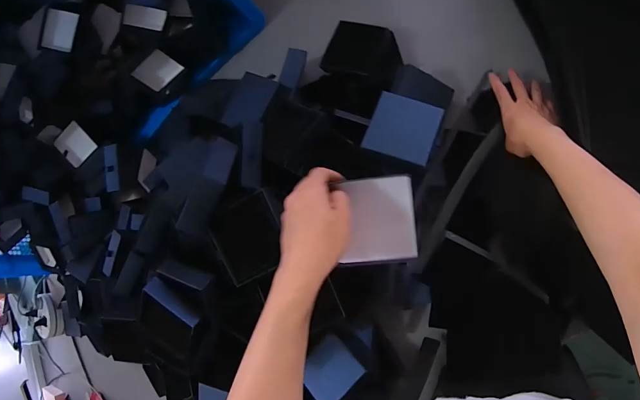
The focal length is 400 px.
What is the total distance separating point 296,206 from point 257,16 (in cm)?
49.5

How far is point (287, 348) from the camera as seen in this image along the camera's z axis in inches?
13.19

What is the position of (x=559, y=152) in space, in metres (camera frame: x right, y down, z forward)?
(0.256, -0.062, 0.380)

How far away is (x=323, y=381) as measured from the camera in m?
0.499

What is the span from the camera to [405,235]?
0.391 metres

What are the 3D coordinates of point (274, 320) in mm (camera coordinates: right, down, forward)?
(-42, 102, 336)

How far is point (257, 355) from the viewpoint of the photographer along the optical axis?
0.330 m

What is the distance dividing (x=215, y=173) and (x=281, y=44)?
0.406 m

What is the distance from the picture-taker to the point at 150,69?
674mm

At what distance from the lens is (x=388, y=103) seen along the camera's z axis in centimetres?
50.3

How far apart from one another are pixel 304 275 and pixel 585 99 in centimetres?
36.4

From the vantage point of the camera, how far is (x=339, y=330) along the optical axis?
51.8 centimetres

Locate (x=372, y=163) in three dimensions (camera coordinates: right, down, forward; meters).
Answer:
(0.068, -0.048, 0.517)

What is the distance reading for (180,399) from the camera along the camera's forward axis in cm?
59.7

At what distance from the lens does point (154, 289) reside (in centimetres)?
47.0
